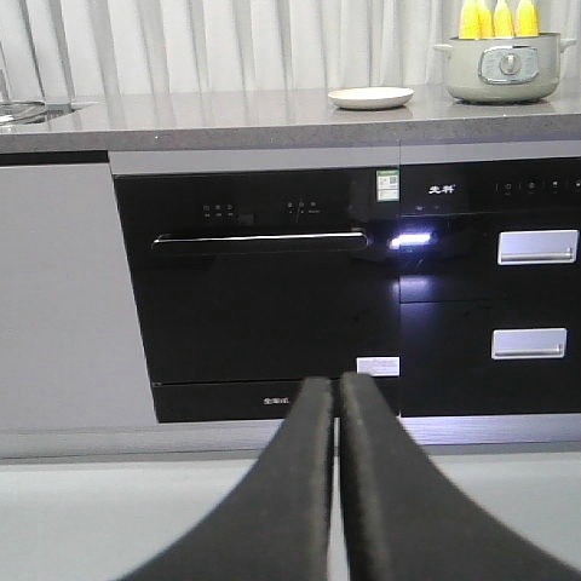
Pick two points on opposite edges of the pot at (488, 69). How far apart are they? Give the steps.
Physical size: about 23.1 cm
Edge pixels: (446, 72), (558, 65)
Size in pixels = sqrt((558 - 446)^2 + (72 - 65)^2) = 112 px
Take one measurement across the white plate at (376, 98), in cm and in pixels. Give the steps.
Physical size: about 17.0 cm
Edge pixels: (331, 98), (409, 98)
Size in pixels = 409 - 331 = 78 px
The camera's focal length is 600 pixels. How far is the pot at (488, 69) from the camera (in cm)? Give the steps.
Distance = focal length * physical size / size in pixels = 600 * 23.1 / 112 = 123.8 cm
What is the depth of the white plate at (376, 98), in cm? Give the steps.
Distance = focal length * physical size / size in pixels = 600 * 17.0 / 78 = 130.8 cm
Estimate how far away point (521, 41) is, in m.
1.210
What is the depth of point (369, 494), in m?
0.077
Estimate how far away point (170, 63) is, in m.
1.728
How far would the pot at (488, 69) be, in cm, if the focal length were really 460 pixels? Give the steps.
Distance = focal length * physical size / size in pixels = 460 * 23.1 / 112 = 94.9 cm
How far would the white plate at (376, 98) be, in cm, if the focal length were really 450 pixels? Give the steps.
Distance = focal length * physical size / size in pixels = 450 * 17.0 / 78 = 98.1 cm
